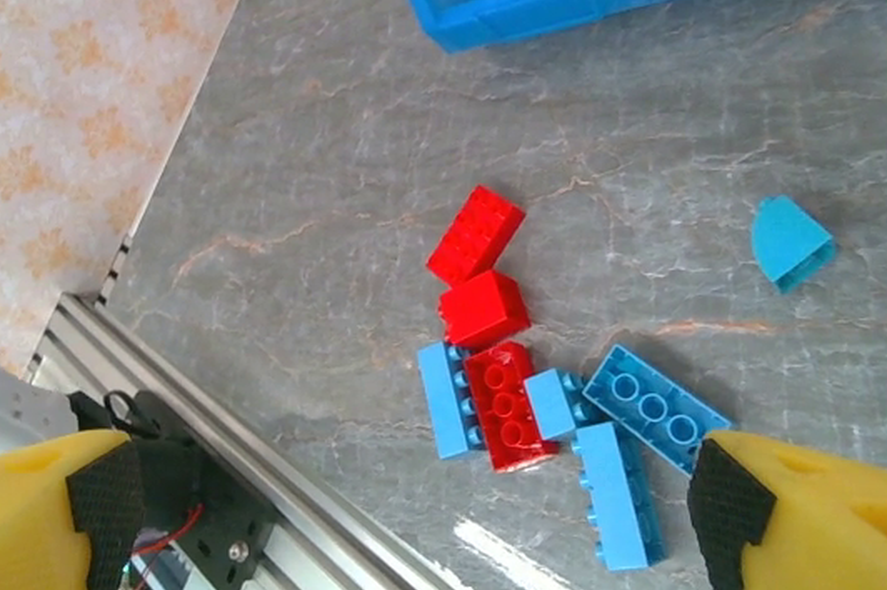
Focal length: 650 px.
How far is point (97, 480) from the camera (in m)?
0.08
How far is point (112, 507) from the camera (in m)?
0.09
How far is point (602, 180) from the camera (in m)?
0.39
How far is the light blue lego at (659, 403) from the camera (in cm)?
32.5
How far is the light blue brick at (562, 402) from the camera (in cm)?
31.5
